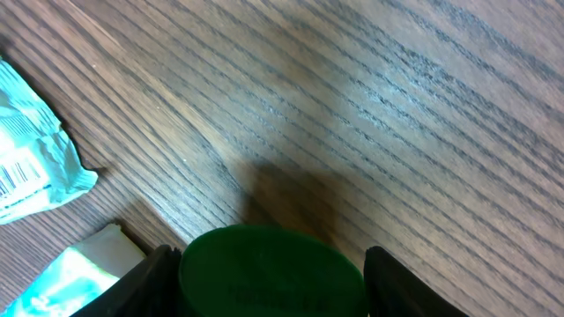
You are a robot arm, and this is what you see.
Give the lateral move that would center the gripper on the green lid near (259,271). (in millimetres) 6 mm left or so.
